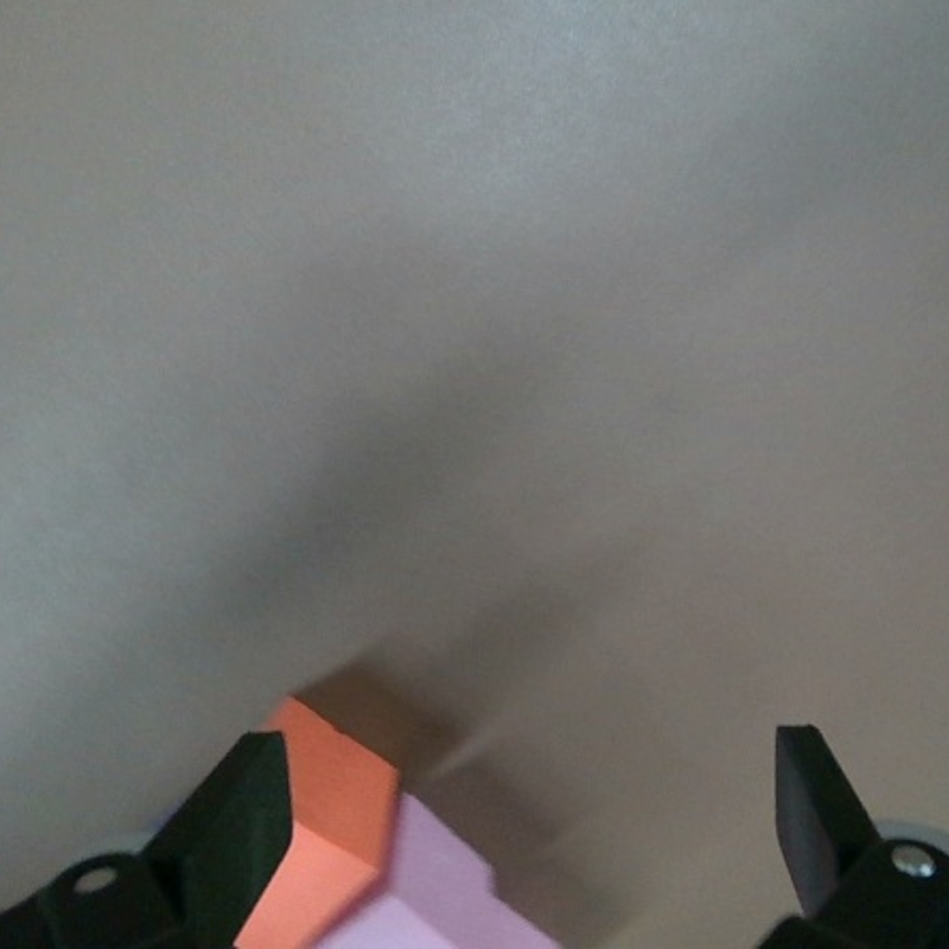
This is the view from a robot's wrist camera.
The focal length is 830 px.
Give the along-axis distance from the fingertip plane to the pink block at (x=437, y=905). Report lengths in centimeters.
15.5 cm
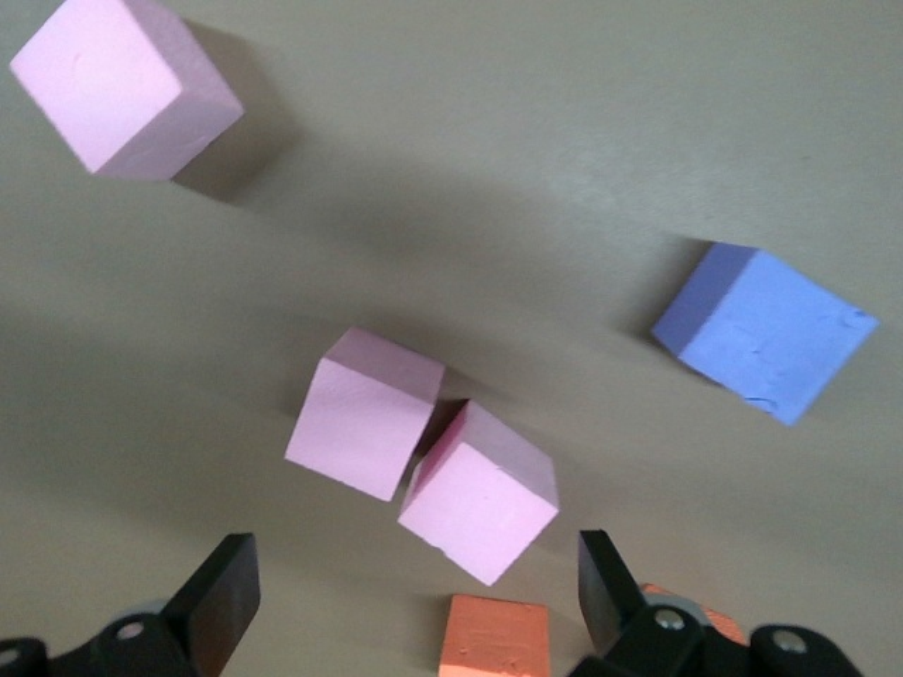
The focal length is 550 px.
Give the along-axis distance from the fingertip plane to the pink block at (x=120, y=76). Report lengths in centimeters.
10.1 cm
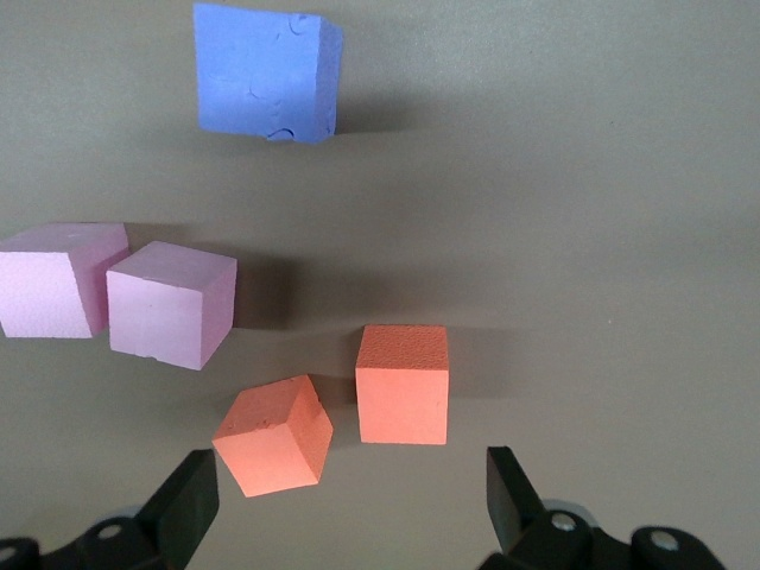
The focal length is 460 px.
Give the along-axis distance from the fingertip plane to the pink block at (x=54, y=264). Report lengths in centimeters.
12.1 cm
